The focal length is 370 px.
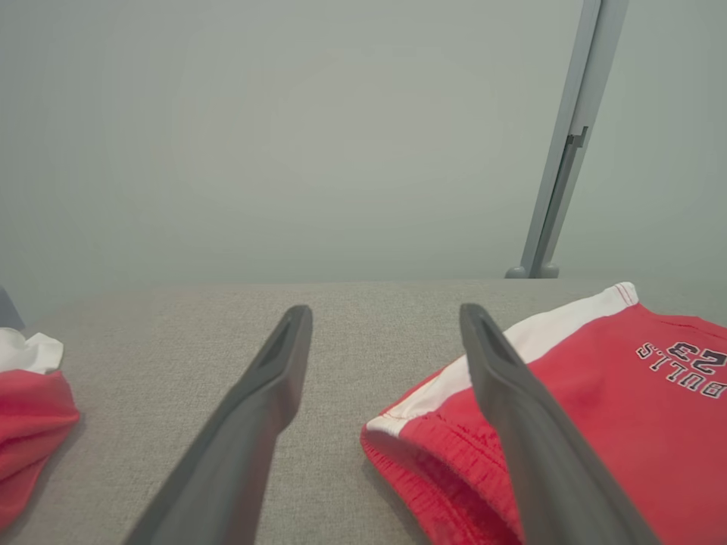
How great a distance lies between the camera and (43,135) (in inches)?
22.25

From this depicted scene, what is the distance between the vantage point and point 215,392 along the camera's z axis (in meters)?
0.263

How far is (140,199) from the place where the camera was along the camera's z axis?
2.041 feet

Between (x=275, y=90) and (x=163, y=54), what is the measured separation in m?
0.151

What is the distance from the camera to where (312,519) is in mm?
183

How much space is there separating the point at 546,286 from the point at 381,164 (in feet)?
1.117

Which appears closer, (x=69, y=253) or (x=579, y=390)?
(x=579, y=390)

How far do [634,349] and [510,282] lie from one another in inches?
6.42

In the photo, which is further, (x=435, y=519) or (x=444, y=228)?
(x=444, y=228)

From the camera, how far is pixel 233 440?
6.6 cm

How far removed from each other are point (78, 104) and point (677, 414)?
0.764 metres

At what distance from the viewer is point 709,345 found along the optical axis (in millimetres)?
267

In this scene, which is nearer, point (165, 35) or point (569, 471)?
point (569, 471)

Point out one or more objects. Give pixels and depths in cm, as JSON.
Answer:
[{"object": "garment", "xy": [634, 424], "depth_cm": 20.3}]

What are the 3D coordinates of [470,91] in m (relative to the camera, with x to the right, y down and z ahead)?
(0.169, -0.284, 0.580)

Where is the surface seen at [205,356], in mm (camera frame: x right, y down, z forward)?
(-124, 67, 300)

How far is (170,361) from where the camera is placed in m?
0.298

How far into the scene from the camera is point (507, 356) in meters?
0.081
